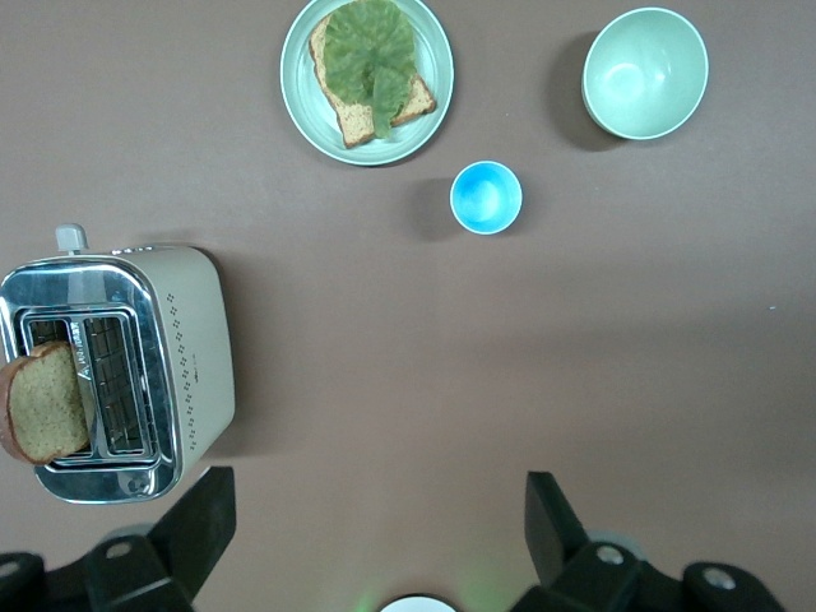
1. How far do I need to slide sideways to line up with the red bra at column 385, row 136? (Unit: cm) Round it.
not in frame
2. Is the toaster at column 193, row 356 further left than the gripper is?
yes
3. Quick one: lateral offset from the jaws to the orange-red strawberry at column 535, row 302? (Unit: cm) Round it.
not found
